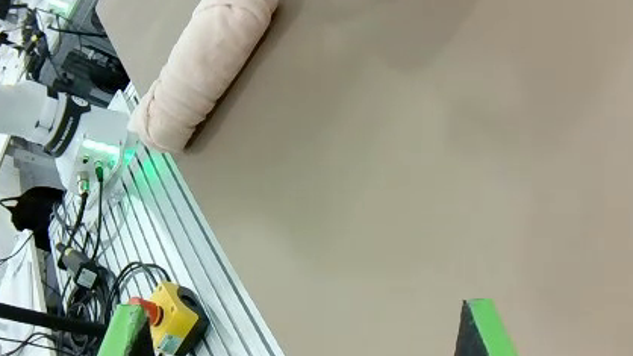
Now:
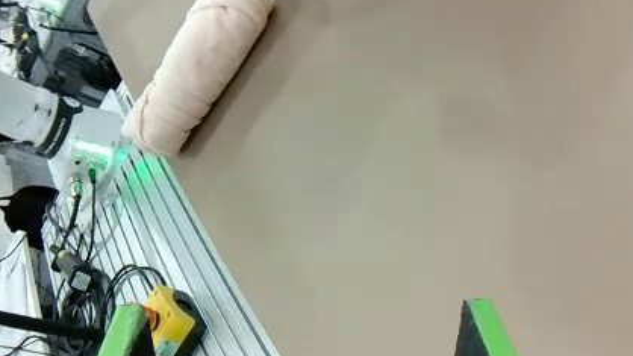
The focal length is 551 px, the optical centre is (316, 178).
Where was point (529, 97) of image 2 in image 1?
[524, 91]
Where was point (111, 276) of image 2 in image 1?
[116, 273]
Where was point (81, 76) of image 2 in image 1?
[89, 79]
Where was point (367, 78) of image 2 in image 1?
[367, 73]
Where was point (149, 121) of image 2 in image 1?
[154, 117]
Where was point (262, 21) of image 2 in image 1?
[266, 20]
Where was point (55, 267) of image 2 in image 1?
[61, 265]
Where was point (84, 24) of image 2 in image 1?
[92, 27]
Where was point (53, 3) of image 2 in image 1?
[62, 5]
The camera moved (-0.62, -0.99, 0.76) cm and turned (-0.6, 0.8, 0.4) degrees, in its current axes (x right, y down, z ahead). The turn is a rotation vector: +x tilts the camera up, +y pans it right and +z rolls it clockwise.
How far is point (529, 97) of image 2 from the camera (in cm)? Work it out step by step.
Same point in image 1: (524, 91)
Lens distortion: too large to triangulate
Depth by eye ≈ 34.7 cm
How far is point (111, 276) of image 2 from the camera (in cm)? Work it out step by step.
Same point in image 1: (116, 273)
Lens distortion: too large to triangulate
Depth by eye ≈ 94.0 cm
